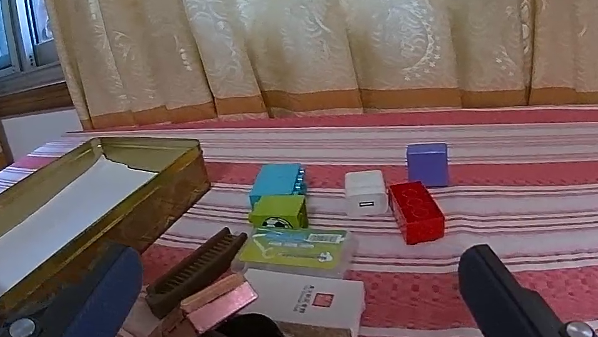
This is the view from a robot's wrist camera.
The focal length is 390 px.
The physical width of the white box at pixel <365, 186> comes out to 4 cm.
Along the camera's viewing axis, the purple block at pixel <425, 158> is 35 cm out.
